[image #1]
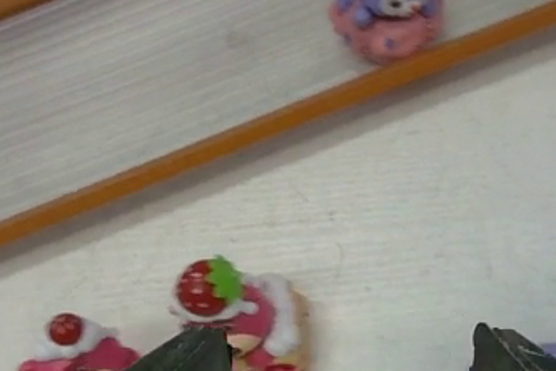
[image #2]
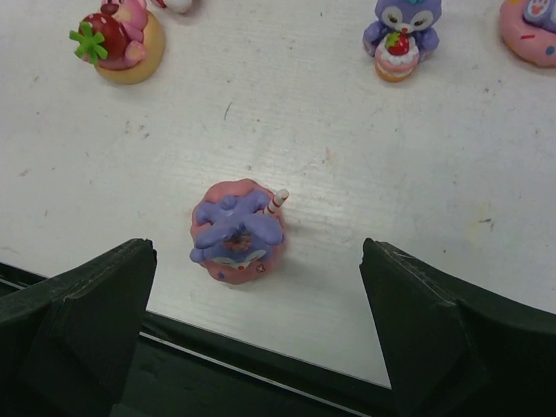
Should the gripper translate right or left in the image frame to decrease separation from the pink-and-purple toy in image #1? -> right
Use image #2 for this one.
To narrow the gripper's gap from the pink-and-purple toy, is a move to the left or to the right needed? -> right
